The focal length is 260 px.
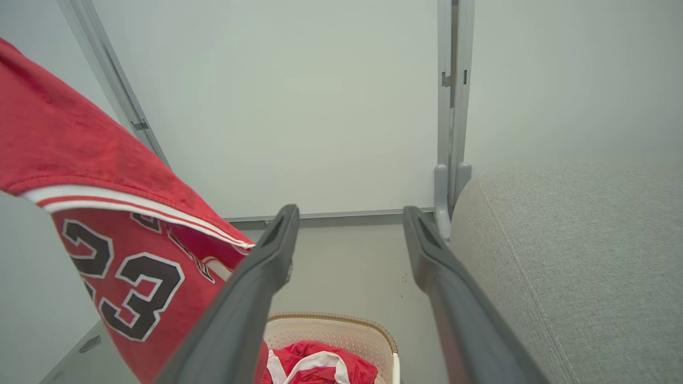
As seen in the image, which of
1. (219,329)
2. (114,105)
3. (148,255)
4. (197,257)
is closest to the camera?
(219,329)

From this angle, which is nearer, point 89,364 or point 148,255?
point 148,255

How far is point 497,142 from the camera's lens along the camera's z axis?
75.4 centimetres

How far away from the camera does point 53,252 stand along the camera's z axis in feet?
1.960

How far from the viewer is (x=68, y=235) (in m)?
0.172

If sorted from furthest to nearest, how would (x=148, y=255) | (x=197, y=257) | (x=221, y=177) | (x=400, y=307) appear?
1. (x=221, y=177)
2. (x=400, y=307)
3. (x=197, y=257)
4. (x=148, y=255)

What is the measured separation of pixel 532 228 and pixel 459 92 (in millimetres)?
479

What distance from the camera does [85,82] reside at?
678 millimetres

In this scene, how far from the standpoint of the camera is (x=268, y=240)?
94 millimetres

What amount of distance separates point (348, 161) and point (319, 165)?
0.326 feet

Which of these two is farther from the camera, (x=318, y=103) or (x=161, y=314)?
(x=318, y=103)

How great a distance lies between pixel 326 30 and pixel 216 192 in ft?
2.280

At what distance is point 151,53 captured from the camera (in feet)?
2.534

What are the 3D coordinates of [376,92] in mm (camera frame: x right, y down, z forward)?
(101, -281, 740)

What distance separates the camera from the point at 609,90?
2.101 feet

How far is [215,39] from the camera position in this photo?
2.396 feet

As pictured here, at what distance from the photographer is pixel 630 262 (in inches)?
10.51

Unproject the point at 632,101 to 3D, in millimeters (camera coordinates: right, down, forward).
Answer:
(762, -237, 642)

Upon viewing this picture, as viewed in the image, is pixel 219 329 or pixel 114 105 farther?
pixel 114 105

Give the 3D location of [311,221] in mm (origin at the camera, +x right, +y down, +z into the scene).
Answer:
(-119, 125, 1079)

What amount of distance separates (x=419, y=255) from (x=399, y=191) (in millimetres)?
820

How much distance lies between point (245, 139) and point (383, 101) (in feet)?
1.531

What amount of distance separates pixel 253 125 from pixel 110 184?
2.412ft
